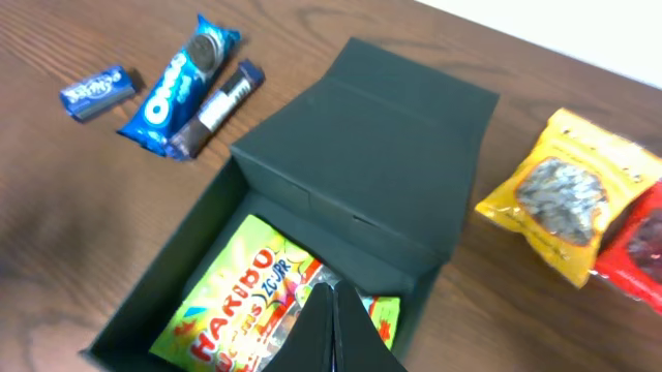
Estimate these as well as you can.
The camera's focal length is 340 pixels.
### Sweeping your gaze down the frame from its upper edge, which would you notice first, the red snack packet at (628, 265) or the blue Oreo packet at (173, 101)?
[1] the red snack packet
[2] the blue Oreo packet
[2] the blue Oreo packet

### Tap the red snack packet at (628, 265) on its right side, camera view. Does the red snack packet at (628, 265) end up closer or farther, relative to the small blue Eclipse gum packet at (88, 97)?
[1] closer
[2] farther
[1] closer

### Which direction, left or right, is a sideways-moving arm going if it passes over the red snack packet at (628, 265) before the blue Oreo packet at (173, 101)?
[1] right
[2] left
[2] left

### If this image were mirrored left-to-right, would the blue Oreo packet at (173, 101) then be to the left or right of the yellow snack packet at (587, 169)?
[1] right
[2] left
[1] right

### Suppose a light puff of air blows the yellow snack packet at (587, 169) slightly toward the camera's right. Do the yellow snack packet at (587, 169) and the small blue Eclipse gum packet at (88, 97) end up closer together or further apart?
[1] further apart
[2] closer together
[1] further apart

